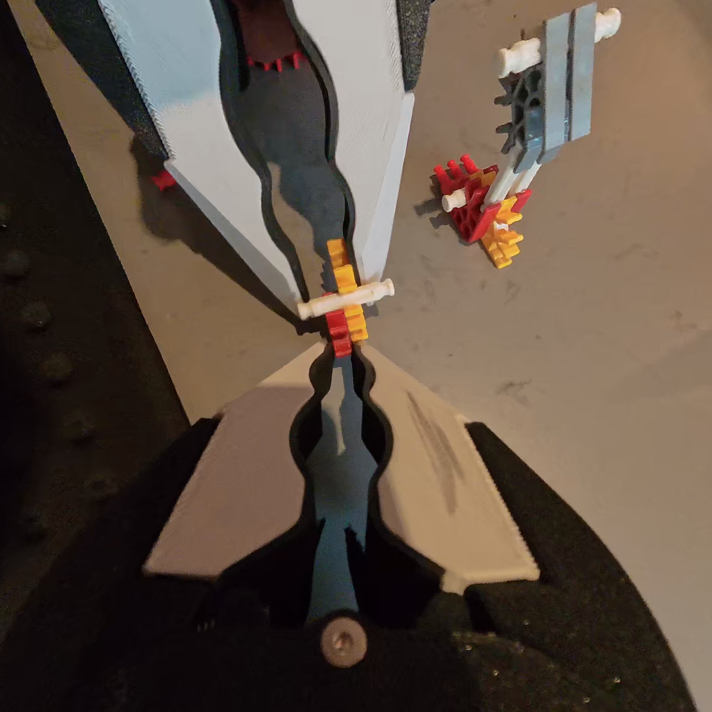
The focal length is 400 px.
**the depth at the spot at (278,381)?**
roughly 109 millimetres

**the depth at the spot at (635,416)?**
roughly 151 millimetres

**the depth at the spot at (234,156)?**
roughly 114 millimetres

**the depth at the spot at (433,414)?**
roughly 98 millimetres

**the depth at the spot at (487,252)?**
roughly 171 millimetres

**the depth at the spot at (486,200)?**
roughly 151 millimetres

